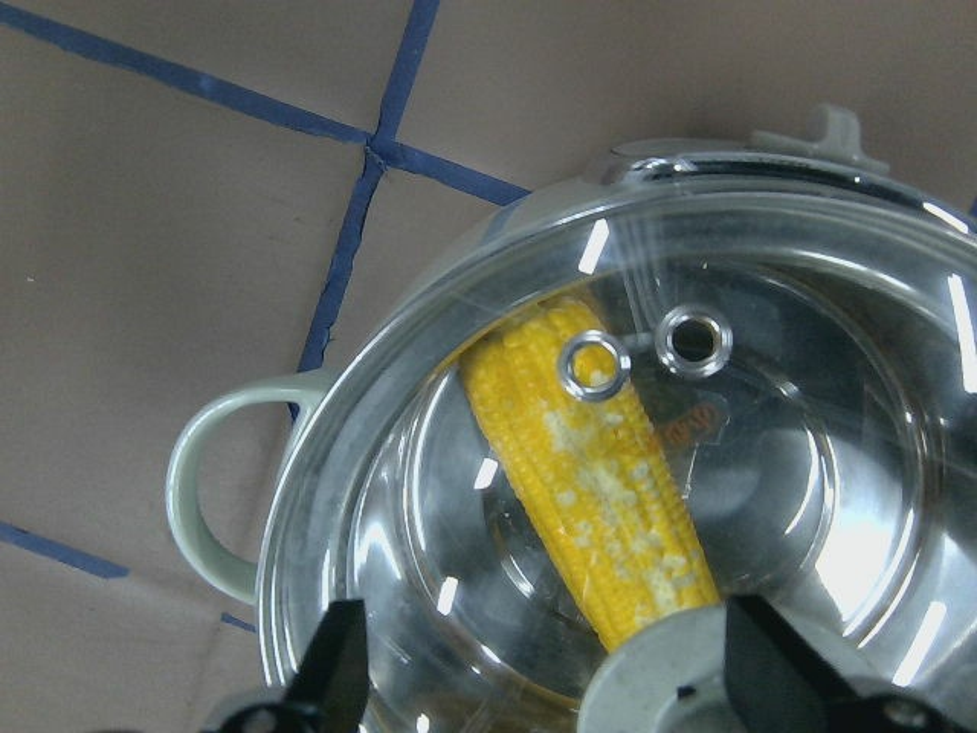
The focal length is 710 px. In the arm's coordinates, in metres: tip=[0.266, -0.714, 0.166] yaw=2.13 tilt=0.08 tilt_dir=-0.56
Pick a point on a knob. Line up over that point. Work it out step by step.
Knob: at (672, 672)
Where the gripper would land: (544, 521)
Error right in the picture: about 0.026 m
Error up in the picture: about -0.005 m
Picture right, in the arm's axes = (cos(yaw), sin(yaw)) = (cos(2.13), sin(2.13)) = (-0.531, 0.848)
Picture up, in the arm's axes = (-sin(yaw), cos(yaw)) = (-0.848, -0.531)
Move = error right * picture right + error up * picture up = 0.026 * (-0.531, 0.848) + (-0.005) * (-0.848, -0.531) = (-0.010, 0.025) m
New position = tip + move = (0.266, -0.714) + (-0.010, 0.025) = (0.256, -0.689) m
Length of the move = sqrt((-0.010)^2 + 0.025^2) = 0.027 m
Lined up before moving (within 0.02 m)? 0.027 >= 0.02, so no
